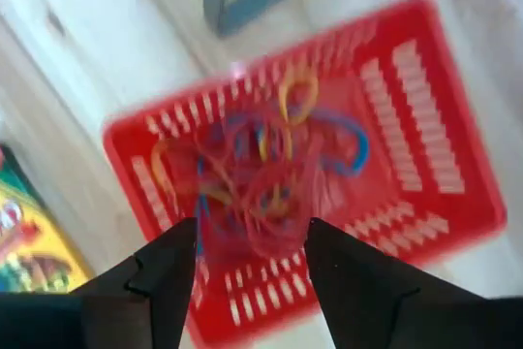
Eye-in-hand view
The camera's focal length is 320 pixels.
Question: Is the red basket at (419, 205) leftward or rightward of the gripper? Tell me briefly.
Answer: For the red basket at (419, 205), it's right.

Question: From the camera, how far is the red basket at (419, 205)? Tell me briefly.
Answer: The camera is 17.9 cm from the red basket at (419, 205).

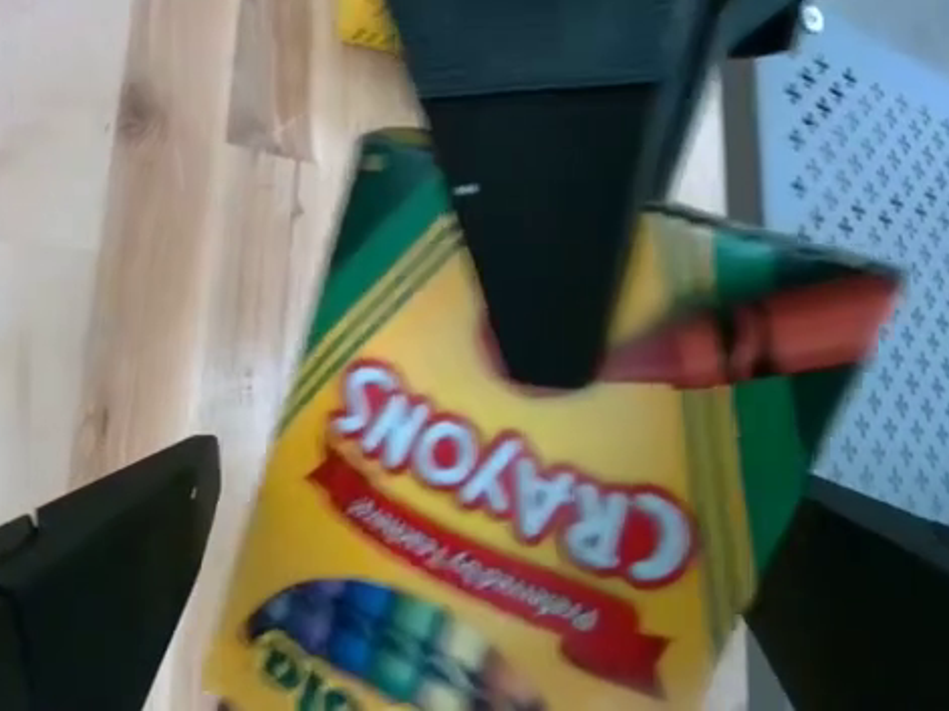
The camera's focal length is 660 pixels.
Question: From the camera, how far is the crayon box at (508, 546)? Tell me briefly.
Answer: The camera is 8.1 cm from the crayon box at (508, 546).

